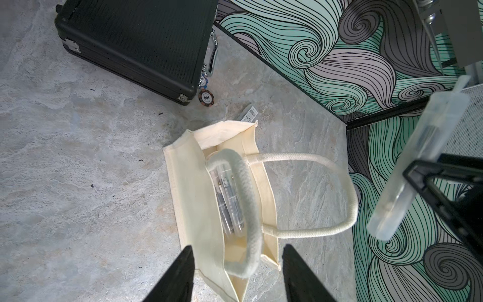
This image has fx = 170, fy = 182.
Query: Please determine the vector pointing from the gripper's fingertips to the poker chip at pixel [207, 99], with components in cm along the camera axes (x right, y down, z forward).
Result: (-7.7, -17.7, 32.2)
